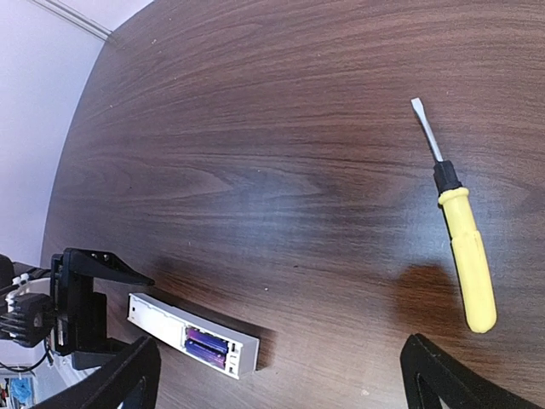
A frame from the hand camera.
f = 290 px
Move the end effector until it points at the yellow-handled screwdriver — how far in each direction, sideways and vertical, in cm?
right: 9.9, up: 1.6
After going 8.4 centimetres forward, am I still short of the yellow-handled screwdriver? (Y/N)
N.
